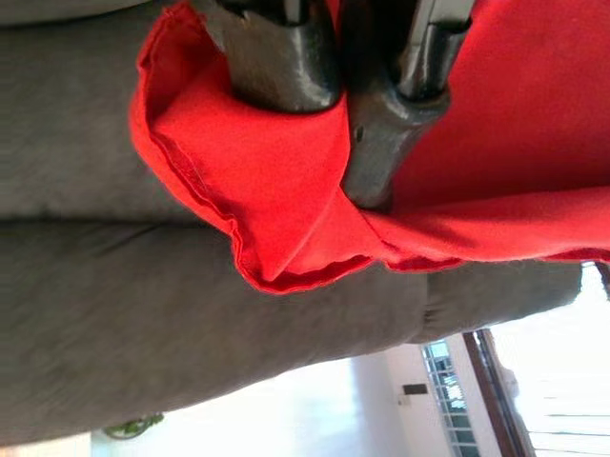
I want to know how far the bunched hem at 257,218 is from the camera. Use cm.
That's 7.4cm.
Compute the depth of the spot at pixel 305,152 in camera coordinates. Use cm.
The camera is 6.2cm from the spot at pixel 305,152.
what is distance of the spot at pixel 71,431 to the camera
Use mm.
It's about 370mm away.
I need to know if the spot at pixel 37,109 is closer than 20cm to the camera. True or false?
false
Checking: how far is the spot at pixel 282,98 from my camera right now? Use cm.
Estimated at 5.8cm.
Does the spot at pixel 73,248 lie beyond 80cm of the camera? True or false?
false
